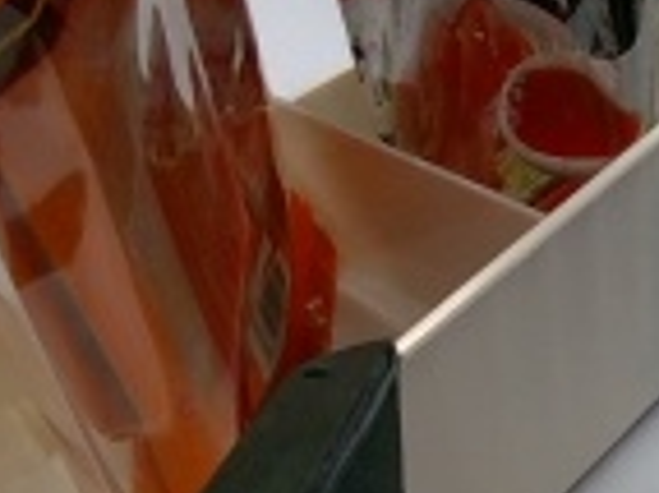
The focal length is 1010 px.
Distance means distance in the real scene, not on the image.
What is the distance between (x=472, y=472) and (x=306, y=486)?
0.124m

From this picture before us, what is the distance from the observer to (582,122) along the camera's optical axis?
0.681 feet

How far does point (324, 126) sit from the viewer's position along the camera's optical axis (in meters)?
0.277

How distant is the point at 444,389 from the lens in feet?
0.566

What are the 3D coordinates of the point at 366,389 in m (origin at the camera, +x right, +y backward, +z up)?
(0.003, -0.093, -0.013)

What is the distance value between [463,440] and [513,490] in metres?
0.031

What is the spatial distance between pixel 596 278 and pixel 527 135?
0.046 metres

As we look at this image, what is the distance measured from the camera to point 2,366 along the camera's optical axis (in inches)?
11.06

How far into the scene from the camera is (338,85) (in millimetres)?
320

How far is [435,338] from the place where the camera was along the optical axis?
0.538 ft

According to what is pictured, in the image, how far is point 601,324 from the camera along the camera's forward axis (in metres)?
0.202

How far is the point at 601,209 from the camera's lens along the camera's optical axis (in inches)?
7.17

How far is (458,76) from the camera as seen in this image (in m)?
0.246

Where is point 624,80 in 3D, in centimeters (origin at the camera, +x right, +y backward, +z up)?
(5.5, -18.6, 3.2)

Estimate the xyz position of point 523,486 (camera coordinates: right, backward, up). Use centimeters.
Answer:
(4.1, -20.9, -5.1)
